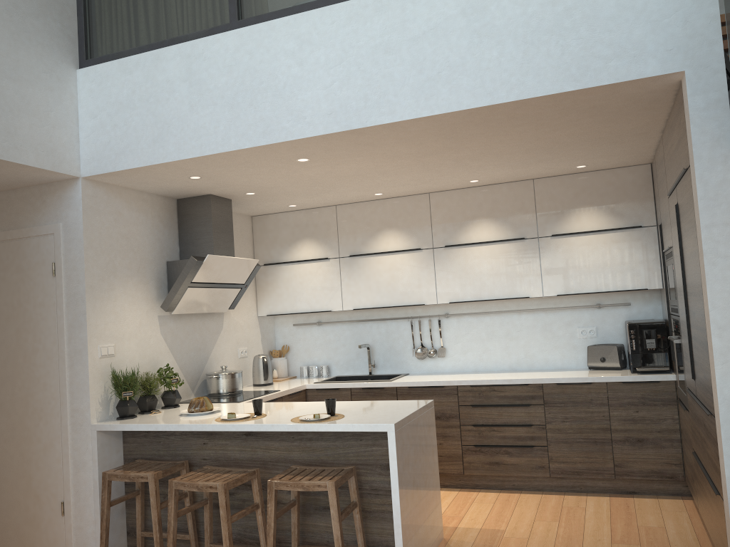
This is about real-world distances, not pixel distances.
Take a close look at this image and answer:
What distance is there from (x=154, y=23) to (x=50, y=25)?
63 cm

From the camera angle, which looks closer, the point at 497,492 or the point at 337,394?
the point at 497,492

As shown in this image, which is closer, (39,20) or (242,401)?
(39,20)

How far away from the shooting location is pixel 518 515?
4240 millimetres

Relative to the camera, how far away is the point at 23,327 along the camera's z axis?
4134mm

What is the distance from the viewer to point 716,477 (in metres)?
2.97

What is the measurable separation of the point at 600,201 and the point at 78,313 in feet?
12.5

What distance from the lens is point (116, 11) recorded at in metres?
4.01

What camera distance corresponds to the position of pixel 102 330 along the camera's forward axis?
407 cm

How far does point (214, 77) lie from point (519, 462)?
3449 millimetres

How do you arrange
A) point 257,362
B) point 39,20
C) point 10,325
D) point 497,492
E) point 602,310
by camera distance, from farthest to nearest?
1. point 257,362
2. point 602,310
3. point 497,492
4. point 10,325
5. point 39,20

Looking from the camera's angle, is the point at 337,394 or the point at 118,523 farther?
the point at 337,394

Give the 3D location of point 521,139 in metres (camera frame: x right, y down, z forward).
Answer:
(0.94, -0.81, 3.81)

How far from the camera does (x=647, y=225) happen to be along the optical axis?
4746 millimetres

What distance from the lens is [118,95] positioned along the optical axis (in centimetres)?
392

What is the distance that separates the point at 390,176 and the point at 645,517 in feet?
9.30

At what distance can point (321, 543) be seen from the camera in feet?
11.8

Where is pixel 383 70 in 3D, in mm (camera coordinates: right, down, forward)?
(95, -1066, 3310)

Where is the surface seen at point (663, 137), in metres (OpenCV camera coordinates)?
(1.82, -0.83, 3.85)

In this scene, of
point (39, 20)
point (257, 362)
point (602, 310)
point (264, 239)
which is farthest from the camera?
point (264, 239)

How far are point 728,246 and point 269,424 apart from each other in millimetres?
2415

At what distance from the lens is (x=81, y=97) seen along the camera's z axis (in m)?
4.03

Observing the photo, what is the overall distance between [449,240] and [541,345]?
117 cm
